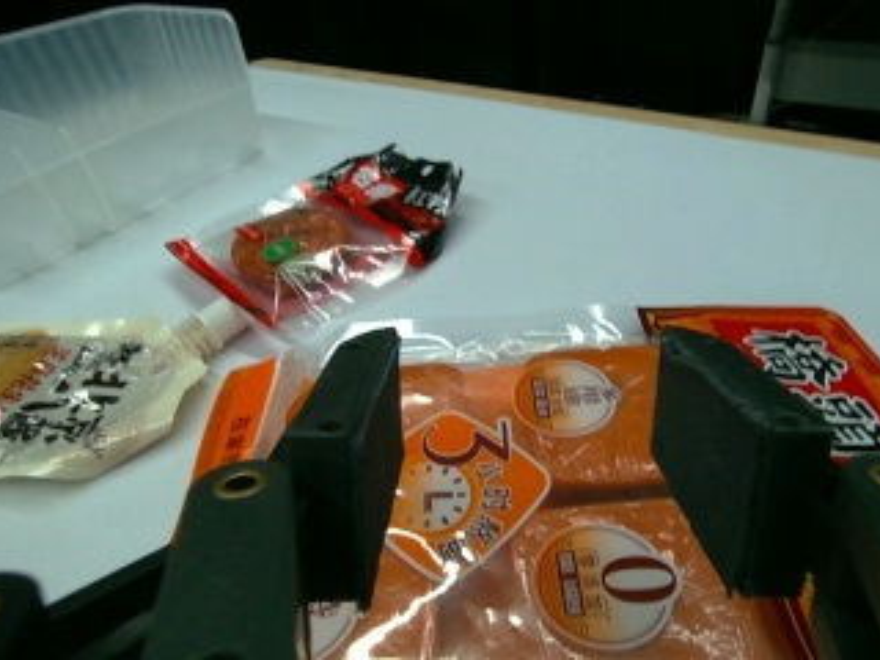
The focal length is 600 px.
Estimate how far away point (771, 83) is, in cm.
151.7
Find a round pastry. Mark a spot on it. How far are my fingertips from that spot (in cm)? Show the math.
Where the fingertips would meet: at (524, 364), depth ~ 11.2 cm
Round pastry: at (298, 232), depth ~ 30.8 cm
Ahead = object depth - fingertip depth = 30.8 - 11.2 = 19.6 cm
Right of the fingertips ~ -10.1 cm
Down from the fingertips ~ -5.7 cm
Total distance = sqrt(ahead**2 + right**2 + down**2) = sqrt(19.6**2 + (-10.1)**2 + (-5.7)**2) = 22.8 cm
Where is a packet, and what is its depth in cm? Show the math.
Position in the image: (350, 226)
Edge pixels: (221, 292), (458, 183)
Apparent span = sqrt((458 - 221)**2 + (292 - 183)**2) = 261 px
Real span ~ 13.9 cm
Depth = focal length * real span / apparent span = 600 * 13.9 / 261 = 32.0 cm
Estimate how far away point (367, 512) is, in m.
0.074
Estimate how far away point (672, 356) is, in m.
0.094
